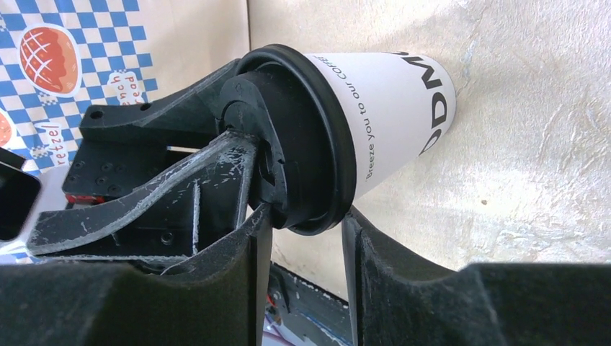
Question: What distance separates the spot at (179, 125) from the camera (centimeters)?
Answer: It's roughly 18.9 centimeters from the lens.

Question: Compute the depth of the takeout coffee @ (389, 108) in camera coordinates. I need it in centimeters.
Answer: I'd say 13.7 centimeters.

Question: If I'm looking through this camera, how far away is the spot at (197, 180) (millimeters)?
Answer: Approximately 143 millimeters.

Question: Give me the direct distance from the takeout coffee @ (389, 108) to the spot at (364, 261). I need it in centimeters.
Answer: Around 7.6 centimeters, point to point.

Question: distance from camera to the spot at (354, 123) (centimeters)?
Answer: Its depth is about 12.1 centimeters.

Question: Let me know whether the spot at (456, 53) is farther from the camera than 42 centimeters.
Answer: Nope.

